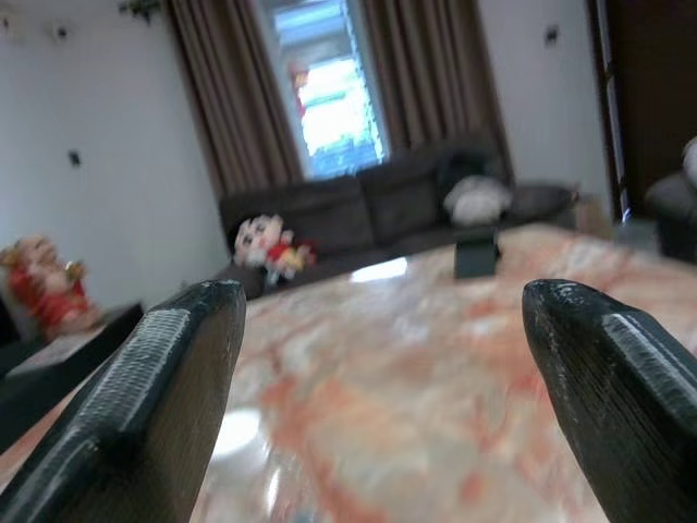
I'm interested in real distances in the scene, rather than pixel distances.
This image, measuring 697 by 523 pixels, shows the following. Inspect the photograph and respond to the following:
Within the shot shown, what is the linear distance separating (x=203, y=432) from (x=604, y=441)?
66 millimetres

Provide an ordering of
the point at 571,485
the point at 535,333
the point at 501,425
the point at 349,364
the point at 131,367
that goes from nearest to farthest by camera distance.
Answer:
the point at 131,367 → the point at 535,333 → the point at 571,485 → the point at 501,425 → the point at 349,364

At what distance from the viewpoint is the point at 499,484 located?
0.993ft

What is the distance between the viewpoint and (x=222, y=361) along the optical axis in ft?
0.28

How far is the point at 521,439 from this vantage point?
1.106ft

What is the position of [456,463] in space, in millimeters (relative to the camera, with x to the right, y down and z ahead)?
(79, 151, 331)

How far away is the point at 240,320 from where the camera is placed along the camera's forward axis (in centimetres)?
9.9

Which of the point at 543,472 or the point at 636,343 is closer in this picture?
the point at 636,343

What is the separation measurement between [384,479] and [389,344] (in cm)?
22.5

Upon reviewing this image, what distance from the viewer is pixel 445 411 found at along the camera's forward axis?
1.293ft

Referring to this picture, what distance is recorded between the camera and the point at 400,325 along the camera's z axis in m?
0.59

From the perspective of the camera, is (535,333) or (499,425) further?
(499,425)

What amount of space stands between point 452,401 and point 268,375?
0.817 feet

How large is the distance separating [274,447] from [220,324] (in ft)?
1.21

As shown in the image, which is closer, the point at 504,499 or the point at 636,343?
the point at 636,343

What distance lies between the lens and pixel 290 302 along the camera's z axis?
84.4 centimetres

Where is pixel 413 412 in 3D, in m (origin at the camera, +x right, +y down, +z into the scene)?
(0.056, 0.138, 0.405)

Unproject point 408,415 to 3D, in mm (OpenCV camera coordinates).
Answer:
(52, 140, 403)

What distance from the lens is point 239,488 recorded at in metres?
0.37

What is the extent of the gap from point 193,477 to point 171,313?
2.7 cm

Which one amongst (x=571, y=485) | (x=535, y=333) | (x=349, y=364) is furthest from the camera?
(x=349, y=364)

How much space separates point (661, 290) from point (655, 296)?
0.02m

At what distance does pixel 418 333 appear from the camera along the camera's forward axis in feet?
1.82
